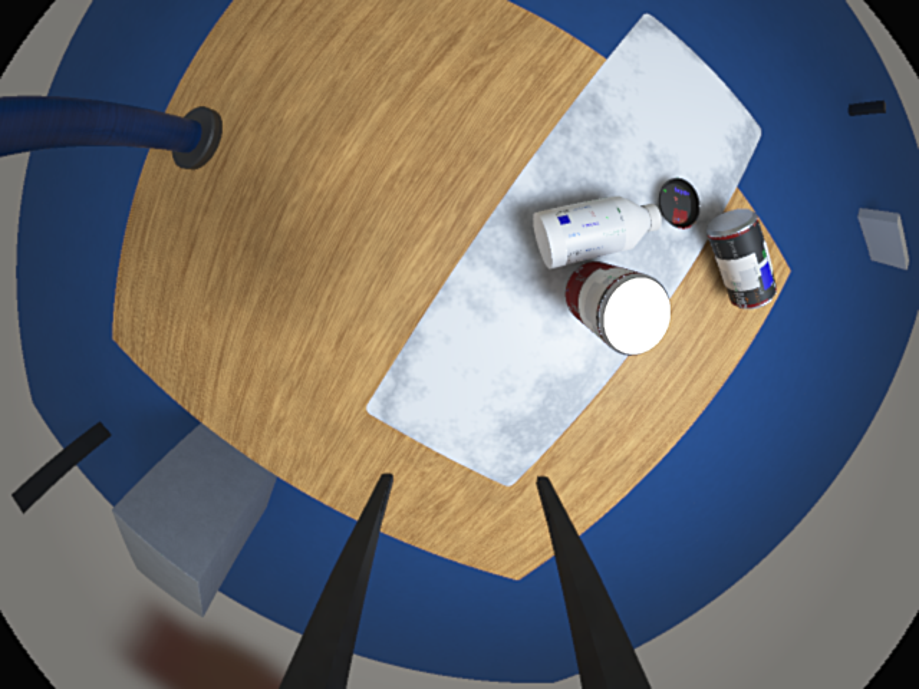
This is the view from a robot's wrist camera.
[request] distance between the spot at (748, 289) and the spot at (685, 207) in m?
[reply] 0.127
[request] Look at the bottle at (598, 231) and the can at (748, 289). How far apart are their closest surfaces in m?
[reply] 0.082
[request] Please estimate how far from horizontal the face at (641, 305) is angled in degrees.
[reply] 0
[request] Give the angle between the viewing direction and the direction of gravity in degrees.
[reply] 19
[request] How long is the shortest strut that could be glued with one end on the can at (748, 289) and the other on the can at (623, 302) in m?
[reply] 0.128
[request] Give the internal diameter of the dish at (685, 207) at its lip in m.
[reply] 0.059
